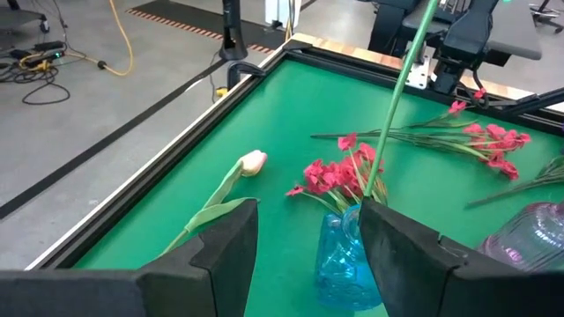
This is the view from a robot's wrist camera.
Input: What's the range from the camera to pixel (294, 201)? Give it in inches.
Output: 15.8 inches
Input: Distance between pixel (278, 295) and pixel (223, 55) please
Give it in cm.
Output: 244.5 centimeters
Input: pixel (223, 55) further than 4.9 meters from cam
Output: no
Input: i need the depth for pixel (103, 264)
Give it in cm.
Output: 31.7 centimeters
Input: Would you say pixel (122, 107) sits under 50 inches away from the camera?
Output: no
